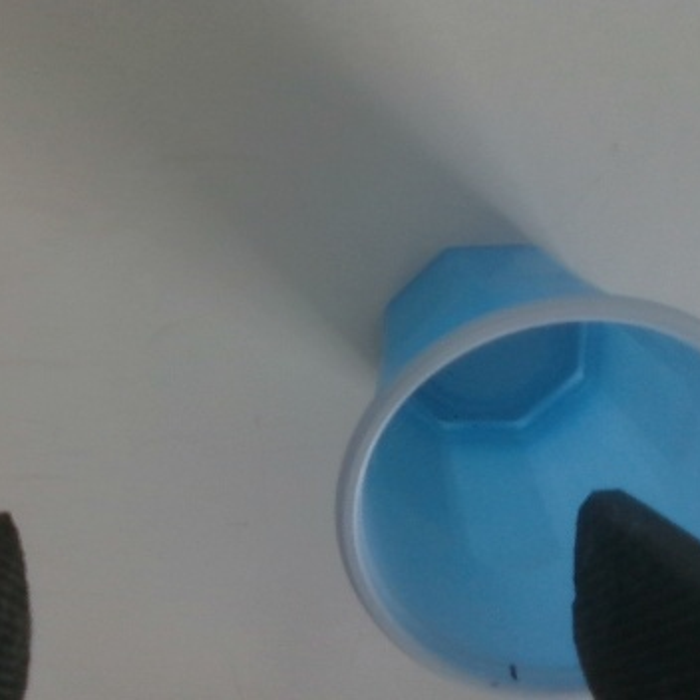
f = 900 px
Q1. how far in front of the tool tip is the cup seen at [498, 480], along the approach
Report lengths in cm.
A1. About 7.3 cm, forward only.

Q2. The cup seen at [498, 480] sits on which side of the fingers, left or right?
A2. Hmm, right.

